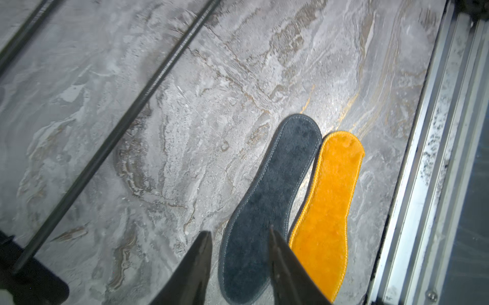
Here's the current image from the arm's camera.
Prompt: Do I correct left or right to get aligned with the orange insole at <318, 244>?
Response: The lateral correction needed for the orange insole at <318, 244> is to the right.

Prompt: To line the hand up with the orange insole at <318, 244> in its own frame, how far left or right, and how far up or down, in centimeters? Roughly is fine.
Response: The sideways and vertical offset from the gripper's axis to the orange insole at <318, 244> is 11 centimeters right and 13 centimeters down.

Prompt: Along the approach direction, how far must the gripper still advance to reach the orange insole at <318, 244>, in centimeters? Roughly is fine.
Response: Counting only the direction the gripper points, the orange insole at <318, 244> is ahead of the jaw tips by 9 centimeters.

